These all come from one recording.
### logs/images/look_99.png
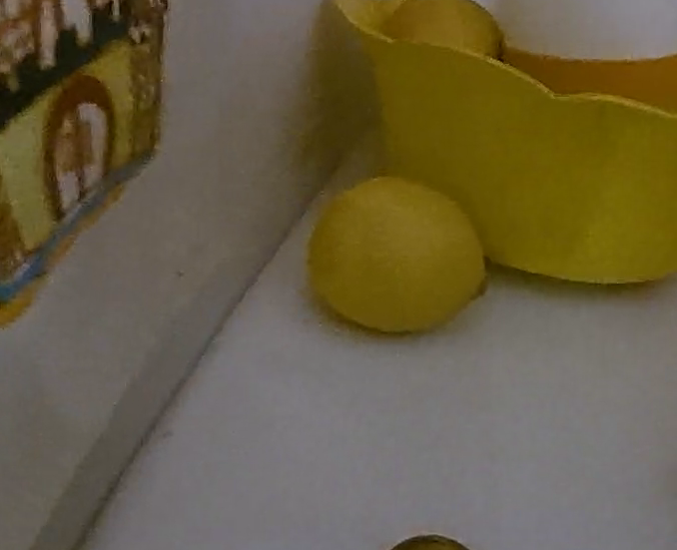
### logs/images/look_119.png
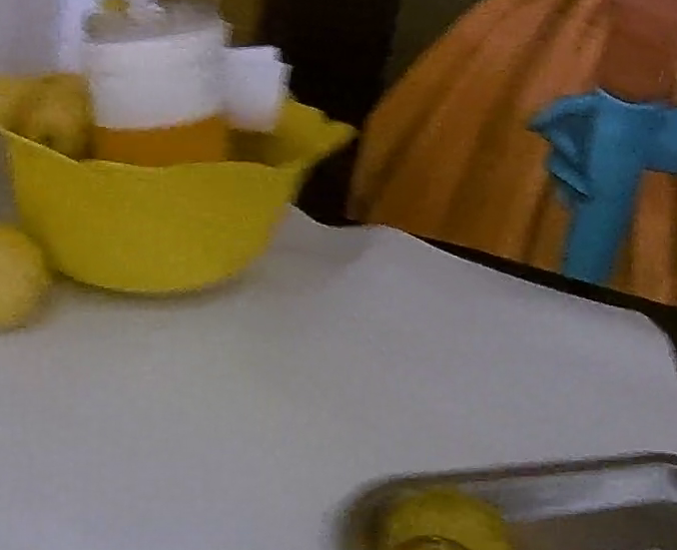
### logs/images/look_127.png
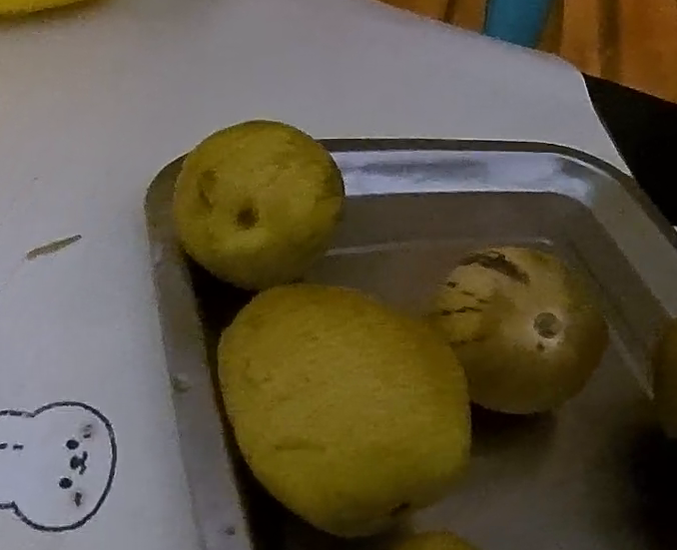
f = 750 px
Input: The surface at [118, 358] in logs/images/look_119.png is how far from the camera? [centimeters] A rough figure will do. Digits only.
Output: 37
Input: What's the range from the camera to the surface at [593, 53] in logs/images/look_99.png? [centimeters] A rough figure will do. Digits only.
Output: 26
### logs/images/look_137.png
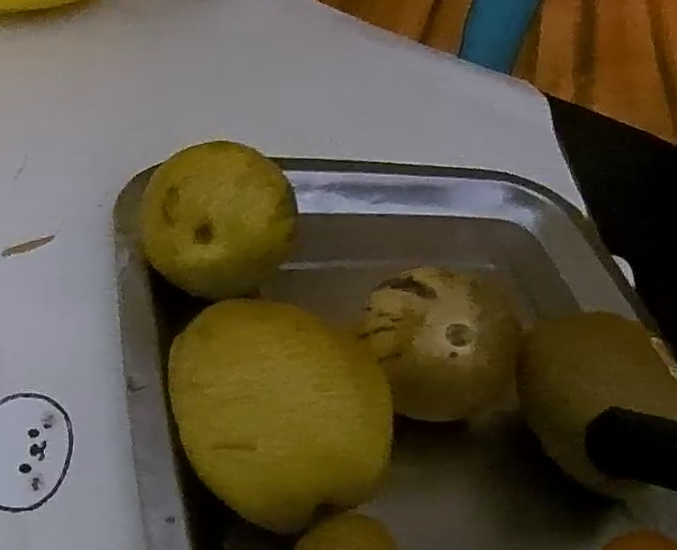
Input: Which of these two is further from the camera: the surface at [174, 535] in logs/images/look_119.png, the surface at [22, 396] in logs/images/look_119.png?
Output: surface at [22, 396] in logs/images/look_119.png
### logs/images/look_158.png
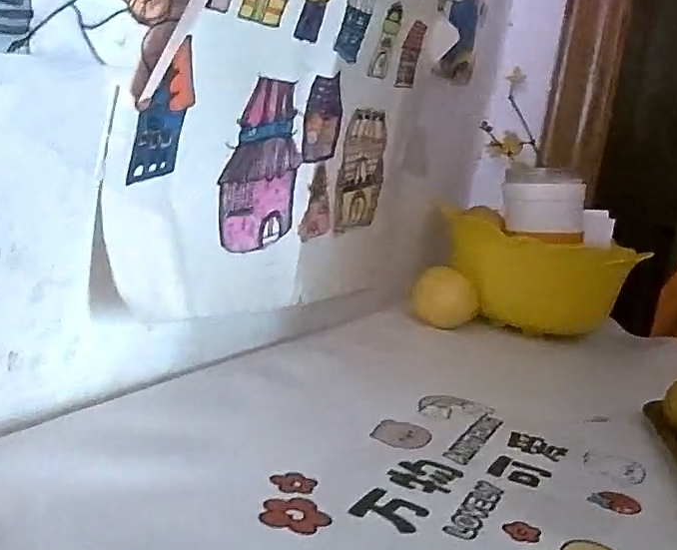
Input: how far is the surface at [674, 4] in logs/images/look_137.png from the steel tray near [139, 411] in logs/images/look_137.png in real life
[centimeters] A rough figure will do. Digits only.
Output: 74
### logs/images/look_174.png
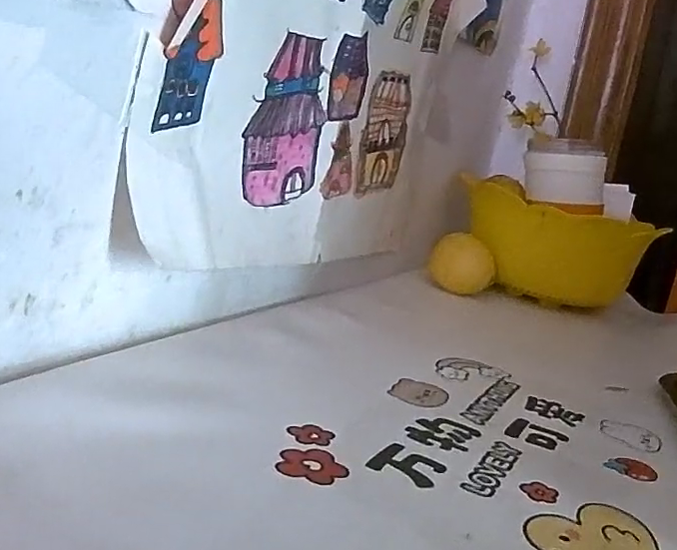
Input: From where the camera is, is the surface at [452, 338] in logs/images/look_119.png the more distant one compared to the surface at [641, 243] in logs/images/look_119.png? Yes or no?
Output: No.
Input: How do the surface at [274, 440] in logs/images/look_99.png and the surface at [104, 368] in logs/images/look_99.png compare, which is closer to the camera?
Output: surface at [104, 368] in logs/images/look_99.png
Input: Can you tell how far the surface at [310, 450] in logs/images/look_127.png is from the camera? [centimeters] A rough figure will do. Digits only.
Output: 15
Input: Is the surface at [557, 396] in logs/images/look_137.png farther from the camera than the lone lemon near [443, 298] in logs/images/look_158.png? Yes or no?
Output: No.
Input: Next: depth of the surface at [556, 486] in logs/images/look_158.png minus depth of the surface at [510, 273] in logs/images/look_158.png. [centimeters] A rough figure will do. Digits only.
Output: -30
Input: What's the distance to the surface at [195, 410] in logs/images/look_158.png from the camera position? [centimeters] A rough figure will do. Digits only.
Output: 39
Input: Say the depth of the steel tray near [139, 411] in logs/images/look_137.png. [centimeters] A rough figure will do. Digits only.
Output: 20
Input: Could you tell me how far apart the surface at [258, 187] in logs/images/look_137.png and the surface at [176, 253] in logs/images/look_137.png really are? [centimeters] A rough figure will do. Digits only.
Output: 3
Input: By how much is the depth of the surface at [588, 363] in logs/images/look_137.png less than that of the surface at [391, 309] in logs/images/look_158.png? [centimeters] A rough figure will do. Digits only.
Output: 49
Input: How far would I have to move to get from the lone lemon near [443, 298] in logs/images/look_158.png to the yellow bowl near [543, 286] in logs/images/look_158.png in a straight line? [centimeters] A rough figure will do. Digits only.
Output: 9
